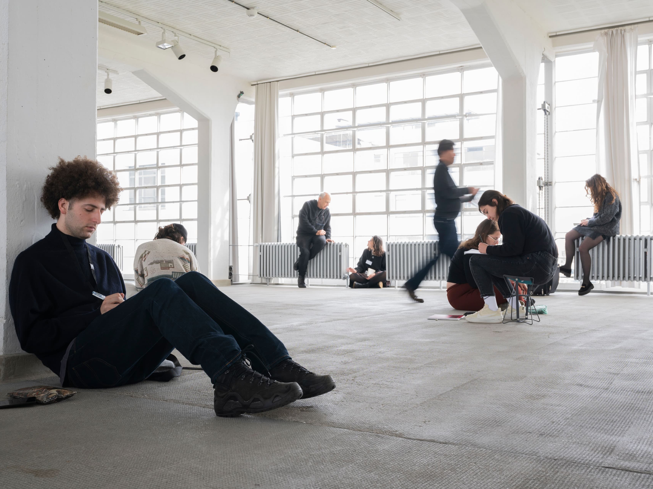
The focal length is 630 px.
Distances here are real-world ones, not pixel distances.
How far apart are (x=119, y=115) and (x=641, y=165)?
11.7 m

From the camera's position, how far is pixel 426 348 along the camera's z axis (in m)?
3.50

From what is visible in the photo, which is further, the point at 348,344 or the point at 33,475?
the point at 348,344

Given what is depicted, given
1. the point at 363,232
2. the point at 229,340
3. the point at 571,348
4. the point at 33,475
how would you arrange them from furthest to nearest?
the point at 363,232 > the point at 571,348 > the point at 229,340 > the point at 33,475

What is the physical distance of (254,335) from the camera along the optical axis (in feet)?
7.01

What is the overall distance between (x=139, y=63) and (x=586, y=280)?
8.14m

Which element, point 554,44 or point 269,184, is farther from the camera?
point 269,184

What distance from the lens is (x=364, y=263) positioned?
1126cm

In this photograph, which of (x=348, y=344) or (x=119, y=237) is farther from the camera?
(x=119, y=237)

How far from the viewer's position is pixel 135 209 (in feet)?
51.4

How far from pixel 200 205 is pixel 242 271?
1706mm

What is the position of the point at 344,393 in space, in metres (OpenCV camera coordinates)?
(0.07, 0.56, 2.35)

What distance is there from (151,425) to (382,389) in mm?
915

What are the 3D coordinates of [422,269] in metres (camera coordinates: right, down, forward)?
(0.98, 0.26, 6.44)

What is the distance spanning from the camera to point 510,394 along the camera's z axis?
2284 mm

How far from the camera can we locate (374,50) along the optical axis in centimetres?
1137

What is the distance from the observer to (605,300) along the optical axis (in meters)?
7.78

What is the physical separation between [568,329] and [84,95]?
3422 millimetres

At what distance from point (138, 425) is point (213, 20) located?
9178 mm

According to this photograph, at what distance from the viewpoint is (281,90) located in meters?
13.2

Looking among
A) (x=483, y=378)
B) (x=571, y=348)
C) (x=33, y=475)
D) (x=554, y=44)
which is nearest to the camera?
(x=33, y=475)

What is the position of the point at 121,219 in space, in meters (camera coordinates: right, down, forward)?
(-5.25, -0.64, 15.96)

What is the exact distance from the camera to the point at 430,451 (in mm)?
1623
